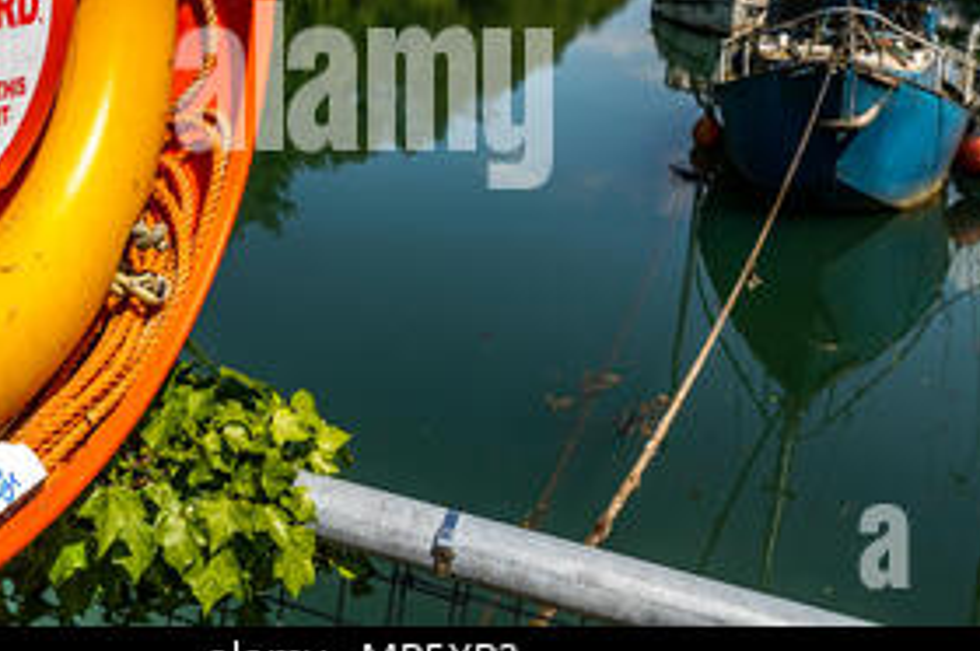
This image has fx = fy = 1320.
Question: Could you estimate how far the metal railing near <533, 568> is from the camera?
(1) 0.94 metres (2) 1.53 metres
Answer: (2) 1.53 metres

